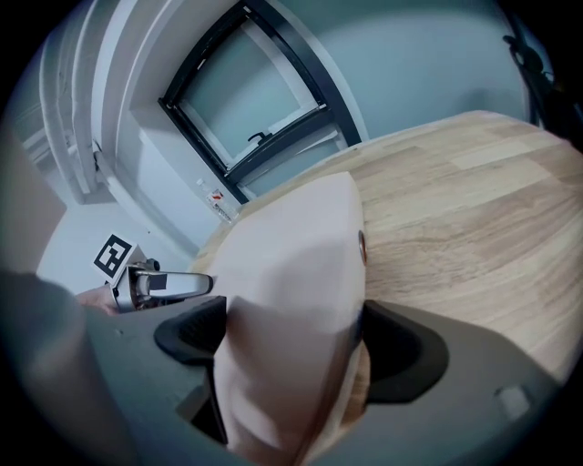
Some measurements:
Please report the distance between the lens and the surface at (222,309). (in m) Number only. 0.086
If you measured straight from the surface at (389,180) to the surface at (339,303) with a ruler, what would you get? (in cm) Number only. 23.6
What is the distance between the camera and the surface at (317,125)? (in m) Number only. 0.630
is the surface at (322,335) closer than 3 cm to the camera no
